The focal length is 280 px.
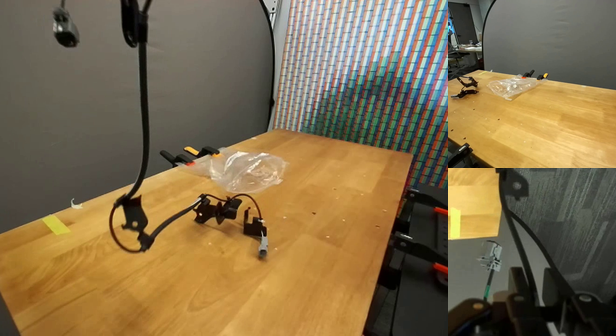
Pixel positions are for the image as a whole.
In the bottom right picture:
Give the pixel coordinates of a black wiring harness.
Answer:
(520, 250)

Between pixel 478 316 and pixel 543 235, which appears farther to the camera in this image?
pixel 543 235

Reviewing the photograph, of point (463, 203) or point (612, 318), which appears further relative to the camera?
point (463, 203)

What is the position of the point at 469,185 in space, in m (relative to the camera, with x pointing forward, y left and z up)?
(0.630, 0.142, 0.150)

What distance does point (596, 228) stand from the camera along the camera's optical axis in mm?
2016

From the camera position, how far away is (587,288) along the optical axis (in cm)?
245.8

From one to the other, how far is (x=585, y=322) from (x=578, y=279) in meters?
2.253

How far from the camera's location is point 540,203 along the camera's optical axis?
169.8cm

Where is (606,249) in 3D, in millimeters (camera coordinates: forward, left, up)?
(2210, -541, 16)

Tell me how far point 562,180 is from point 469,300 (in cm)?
160.5

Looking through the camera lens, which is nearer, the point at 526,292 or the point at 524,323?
the point at 524,323

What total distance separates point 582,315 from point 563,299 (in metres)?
0.023

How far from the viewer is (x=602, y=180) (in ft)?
5.810

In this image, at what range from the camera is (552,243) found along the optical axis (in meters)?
1.958

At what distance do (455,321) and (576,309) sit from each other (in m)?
0.051

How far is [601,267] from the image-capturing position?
234.3cm

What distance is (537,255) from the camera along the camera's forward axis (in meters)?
1.137

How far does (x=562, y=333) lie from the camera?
140 mm
